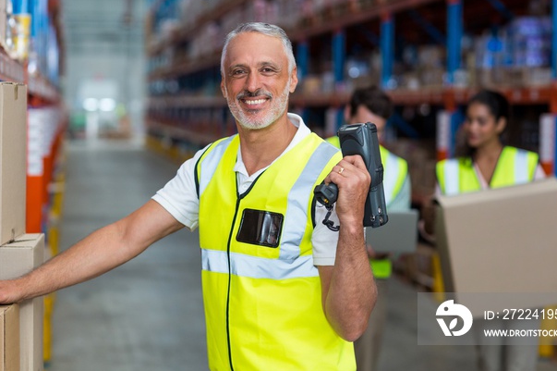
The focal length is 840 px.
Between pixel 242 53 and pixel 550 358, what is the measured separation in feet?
12.5

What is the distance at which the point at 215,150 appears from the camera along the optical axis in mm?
2418

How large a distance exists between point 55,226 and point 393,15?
14.1 feet

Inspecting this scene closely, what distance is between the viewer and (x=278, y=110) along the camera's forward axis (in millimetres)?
2209

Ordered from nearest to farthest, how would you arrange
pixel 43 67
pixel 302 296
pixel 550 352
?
pixel 302 296
pixel 550 352
pixel 43 67

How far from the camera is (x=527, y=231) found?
3.50 m

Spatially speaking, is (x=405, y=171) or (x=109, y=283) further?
(x=109, y=283)

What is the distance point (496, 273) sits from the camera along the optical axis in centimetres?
346

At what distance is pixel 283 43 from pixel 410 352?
368cm

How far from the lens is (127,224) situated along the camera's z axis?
2.41m

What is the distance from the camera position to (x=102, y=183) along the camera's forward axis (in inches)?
630

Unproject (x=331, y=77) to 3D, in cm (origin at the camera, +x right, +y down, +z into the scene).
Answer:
(62, -126, 977)

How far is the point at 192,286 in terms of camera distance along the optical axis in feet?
24.9

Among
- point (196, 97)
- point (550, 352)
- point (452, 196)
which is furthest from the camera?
point (196, 97)

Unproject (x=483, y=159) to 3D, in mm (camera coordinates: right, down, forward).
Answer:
(958, -121, 3912)

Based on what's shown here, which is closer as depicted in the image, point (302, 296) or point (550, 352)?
point (302, 296)

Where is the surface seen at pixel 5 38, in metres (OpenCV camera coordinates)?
(-0.96, -0.52, 2.93)

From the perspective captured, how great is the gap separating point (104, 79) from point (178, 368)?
33.6 meters

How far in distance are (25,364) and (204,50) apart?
636 inches

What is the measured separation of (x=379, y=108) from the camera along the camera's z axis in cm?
377

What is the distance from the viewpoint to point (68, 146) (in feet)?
97.3

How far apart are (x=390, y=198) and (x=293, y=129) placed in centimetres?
149
